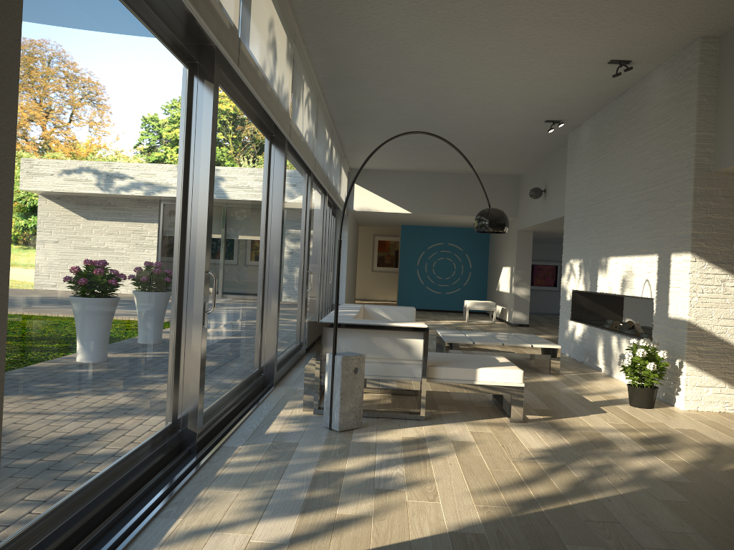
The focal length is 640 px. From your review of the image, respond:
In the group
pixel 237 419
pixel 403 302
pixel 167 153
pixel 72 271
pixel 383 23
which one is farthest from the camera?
pixel 403 302

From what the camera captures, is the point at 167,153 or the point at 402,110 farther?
the point at 402,110

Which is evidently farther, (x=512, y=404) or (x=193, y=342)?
(x=512, y=404)

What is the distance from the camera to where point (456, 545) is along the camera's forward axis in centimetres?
240

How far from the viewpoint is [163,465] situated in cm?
318

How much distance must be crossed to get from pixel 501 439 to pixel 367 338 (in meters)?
1.13

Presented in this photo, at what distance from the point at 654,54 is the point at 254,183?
372 centimetres

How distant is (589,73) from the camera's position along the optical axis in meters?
6.24

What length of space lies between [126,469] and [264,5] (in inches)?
115

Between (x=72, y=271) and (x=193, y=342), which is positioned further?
(x=193, y=342)

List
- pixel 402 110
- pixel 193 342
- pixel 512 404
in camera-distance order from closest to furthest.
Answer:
pixel 193 342 < pixel 512 404 < pixel 402 110

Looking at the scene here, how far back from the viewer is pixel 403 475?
3.19 metres

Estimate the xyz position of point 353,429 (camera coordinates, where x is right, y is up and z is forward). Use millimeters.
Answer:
(-85, -1041, 4067)

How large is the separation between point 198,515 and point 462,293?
46.3 ft

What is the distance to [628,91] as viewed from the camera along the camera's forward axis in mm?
6696

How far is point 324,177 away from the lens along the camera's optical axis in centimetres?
833

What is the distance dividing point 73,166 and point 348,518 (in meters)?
1.73

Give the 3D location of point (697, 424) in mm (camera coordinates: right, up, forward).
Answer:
(2436, -1161, 4680)

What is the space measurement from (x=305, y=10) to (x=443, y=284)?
11.8 m

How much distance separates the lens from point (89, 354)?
2.41m

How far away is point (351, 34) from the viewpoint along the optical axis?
5.51 metres

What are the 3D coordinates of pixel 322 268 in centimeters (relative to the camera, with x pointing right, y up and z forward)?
(-64, -2, 907)

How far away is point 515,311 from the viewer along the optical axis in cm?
1287
